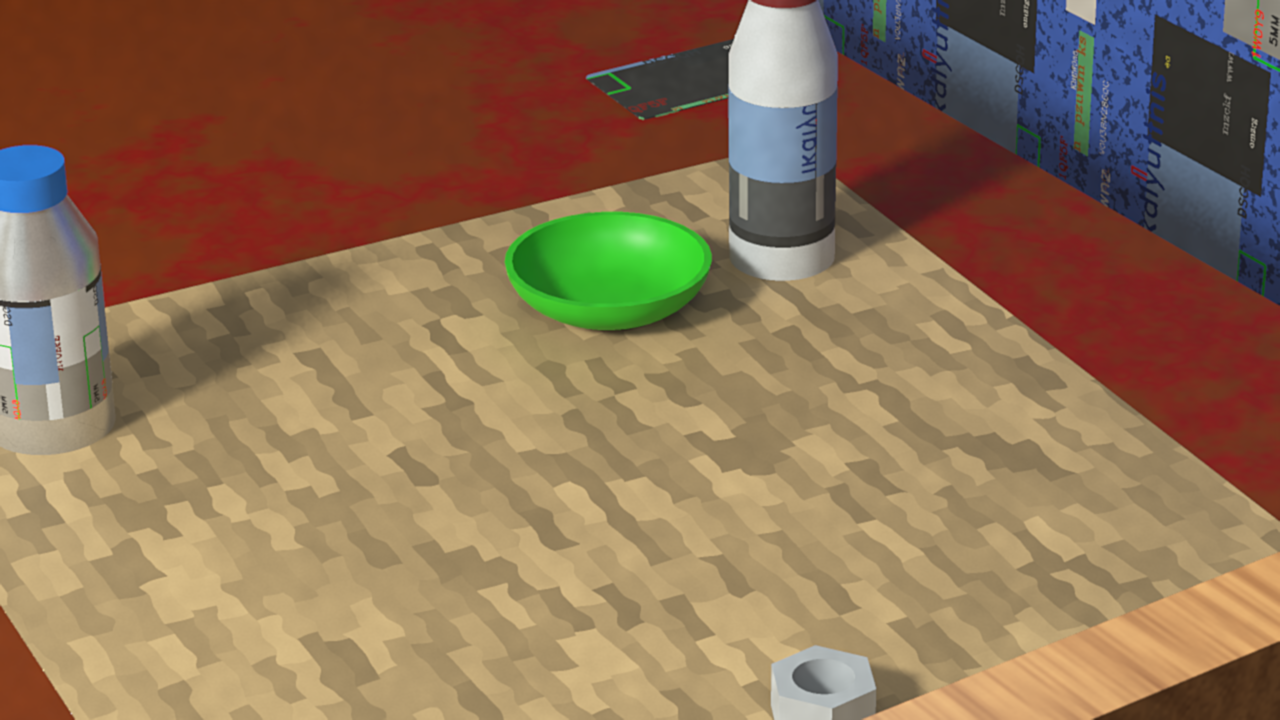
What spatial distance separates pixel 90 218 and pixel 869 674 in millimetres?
486

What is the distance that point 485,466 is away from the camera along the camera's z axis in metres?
1.31

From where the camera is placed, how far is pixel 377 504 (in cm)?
128.7

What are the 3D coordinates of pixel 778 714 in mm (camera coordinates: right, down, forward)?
(45, 116, 1151)

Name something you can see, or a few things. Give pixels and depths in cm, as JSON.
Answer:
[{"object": "bowl", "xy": [608, 268], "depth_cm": 143.7}, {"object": "card", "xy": [669, 81], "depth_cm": 160.5}]

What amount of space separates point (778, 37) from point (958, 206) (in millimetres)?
146

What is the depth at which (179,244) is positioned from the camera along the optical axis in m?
1.47

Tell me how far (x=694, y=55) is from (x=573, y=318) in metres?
0.28

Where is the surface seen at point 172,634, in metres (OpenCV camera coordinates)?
(-0.162, 0.095, 1.214)

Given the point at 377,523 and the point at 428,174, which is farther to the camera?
the point at 428,174

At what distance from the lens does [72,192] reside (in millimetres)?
1516

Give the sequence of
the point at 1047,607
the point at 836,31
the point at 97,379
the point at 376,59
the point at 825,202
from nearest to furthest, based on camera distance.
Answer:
the point at 1047,607 < the point at 97,379 < the point at 825,202 < the point at 376,59 < the point at 836,31

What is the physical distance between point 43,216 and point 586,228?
25.1 cm

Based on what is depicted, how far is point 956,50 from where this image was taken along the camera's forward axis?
2.09m

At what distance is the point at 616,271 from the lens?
4.709 ft

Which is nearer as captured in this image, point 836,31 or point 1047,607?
point 1047,607

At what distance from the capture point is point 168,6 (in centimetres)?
169.1

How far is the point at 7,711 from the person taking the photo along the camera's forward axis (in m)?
1.18
